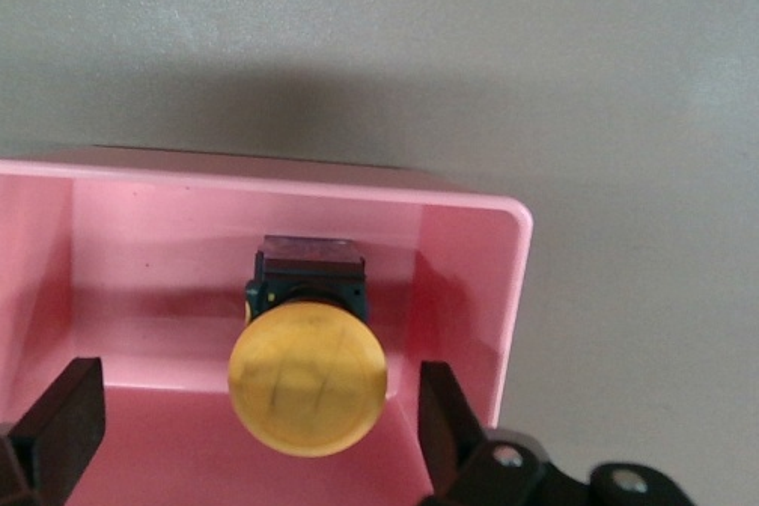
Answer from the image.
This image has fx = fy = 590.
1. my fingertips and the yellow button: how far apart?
3 centimetres
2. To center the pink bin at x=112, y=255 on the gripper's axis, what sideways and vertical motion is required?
6 centimetres left and 2 centimetres up
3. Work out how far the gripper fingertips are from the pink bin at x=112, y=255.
8 centimetres
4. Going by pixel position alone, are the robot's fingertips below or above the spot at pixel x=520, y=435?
above
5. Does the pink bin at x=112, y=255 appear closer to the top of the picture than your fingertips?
yes
